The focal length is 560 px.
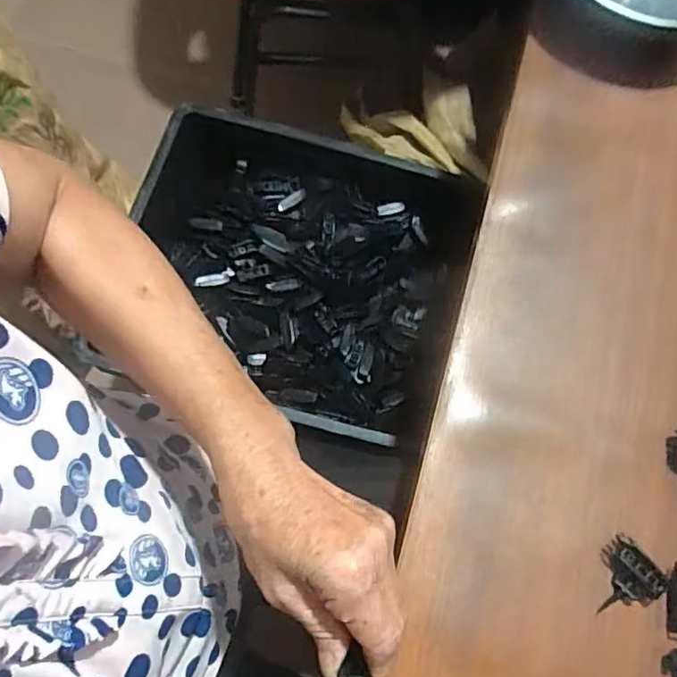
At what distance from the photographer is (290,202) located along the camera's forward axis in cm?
90.4

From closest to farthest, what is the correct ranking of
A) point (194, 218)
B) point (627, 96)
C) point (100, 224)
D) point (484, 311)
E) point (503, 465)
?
point (100, 224) < point (503, 465) < point (484, 311) < point (627, 96) < point (194, 218)

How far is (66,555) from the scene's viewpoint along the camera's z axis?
27.7 cm

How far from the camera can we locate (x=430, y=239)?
92.4 cm

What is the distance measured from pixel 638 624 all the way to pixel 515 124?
43.9cm

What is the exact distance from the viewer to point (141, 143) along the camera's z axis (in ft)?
4.256

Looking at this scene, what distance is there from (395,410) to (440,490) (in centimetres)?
39.5

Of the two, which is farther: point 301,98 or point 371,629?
point 301,98

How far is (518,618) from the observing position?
359 millimetres

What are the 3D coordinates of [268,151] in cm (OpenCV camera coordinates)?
(-10.1, -28.0, 92.6)

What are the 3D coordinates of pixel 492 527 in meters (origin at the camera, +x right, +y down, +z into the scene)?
(0.114, 0.140, 0.387)

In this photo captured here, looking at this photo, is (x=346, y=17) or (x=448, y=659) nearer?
(x=448, y=659)

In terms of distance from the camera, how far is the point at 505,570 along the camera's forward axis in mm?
373

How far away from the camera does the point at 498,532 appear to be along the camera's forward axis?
386 millimetres

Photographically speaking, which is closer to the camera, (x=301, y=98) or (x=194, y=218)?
(x=194, y=218)

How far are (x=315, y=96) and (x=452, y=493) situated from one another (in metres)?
0.957

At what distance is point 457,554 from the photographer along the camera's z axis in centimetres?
37.8

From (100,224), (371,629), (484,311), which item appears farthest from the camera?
(484,311)

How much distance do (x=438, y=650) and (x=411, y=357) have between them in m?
0.496

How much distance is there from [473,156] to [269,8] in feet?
1.371

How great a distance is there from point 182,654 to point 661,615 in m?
0.340

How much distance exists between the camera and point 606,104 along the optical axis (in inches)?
21.63

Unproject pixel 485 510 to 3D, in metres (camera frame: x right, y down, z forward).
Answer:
(0.110, 0.129, 0.393)
